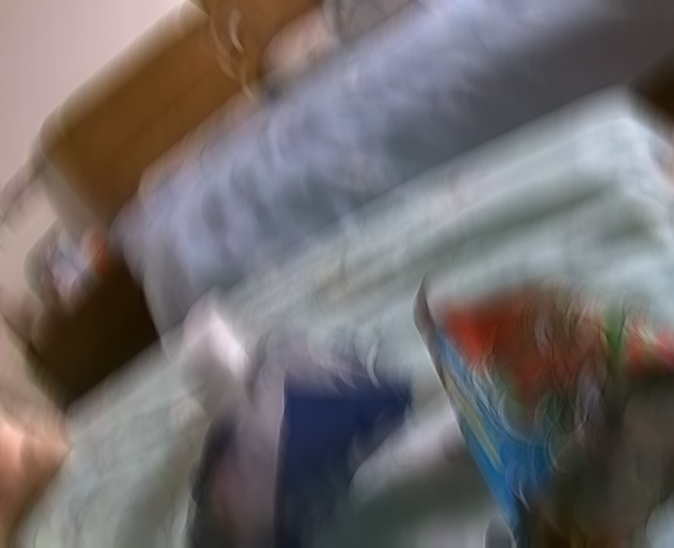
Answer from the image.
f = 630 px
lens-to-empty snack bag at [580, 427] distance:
109 millimeters
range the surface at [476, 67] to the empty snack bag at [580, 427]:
684 millimeters
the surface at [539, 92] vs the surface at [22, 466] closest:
the surface at [22, 466]
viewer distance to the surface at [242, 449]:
178 millimeters
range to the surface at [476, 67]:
723 millimeters
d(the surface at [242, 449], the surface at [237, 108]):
2358 millimeters
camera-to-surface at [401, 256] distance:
386 millimeters
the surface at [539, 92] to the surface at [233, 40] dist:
2137 millimeters
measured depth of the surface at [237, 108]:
2399 millimeters
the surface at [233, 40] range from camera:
2589 millimeters
